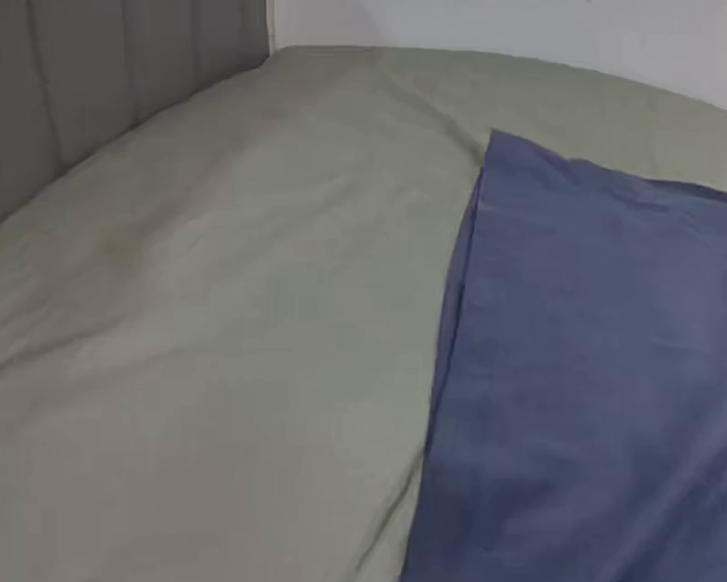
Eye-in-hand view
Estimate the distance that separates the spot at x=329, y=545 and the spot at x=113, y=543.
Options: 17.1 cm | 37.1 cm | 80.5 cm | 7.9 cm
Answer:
7.9 cm
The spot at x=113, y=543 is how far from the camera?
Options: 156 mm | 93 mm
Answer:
156 mm
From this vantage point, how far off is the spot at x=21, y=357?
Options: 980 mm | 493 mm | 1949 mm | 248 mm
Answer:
248 mm
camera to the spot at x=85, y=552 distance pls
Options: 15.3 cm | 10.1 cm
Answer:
15.3 cm
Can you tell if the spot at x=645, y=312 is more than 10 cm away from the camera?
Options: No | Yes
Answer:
Yes
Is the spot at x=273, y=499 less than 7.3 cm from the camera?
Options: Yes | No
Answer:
No
